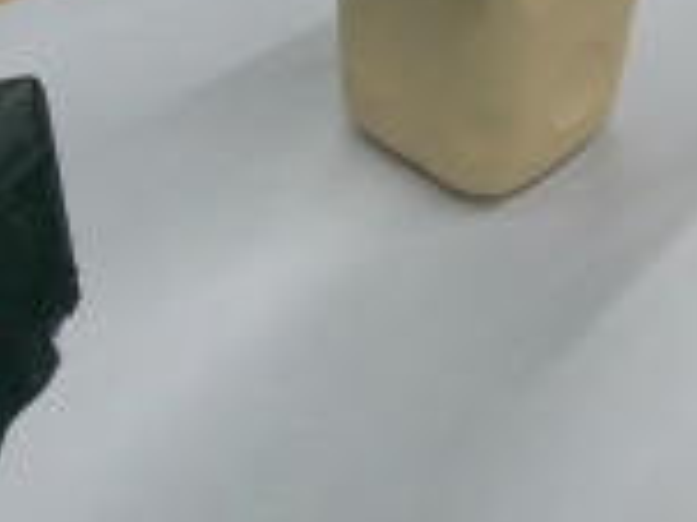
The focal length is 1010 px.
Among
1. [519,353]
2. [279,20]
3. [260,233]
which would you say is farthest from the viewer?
[279,20]

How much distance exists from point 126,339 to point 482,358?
0.10 meters

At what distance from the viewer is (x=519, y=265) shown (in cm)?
32.4

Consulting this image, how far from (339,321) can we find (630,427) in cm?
9.2

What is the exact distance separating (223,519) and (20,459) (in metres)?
0.06

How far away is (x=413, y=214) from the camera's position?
0.34m

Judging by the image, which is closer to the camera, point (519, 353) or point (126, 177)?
point (519, 353)

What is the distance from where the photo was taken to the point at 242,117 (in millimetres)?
380

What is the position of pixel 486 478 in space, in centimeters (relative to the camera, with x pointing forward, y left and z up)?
(27.2, -3.8, -5.7)

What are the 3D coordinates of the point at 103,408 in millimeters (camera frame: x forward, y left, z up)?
(293, 65, -39)

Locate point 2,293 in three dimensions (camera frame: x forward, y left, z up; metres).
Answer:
(0.081, 0.026, -0.002)

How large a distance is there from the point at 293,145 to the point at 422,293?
0.277 ft

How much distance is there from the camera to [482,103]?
0.31 m

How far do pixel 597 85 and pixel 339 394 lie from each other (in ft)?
0.45

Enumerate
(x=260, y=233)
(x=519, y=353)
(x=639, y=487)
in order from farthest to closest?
1. (x=260, y=233)
2. (x=519, y=353)
3. (x=639, y=487)

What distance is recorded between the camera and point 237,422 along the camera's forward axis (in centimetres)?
28.7

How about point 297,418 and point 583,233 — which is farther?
point 583,233

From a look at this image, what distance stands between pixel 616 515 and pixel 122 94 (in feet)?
0.78

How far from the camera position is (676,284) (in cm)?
31.6

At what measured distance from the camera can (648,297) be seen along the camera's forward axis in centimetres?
31.2

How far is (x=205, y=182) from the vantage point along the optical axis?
35.5 centimetres

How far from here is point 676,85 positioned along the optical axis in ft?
1.28
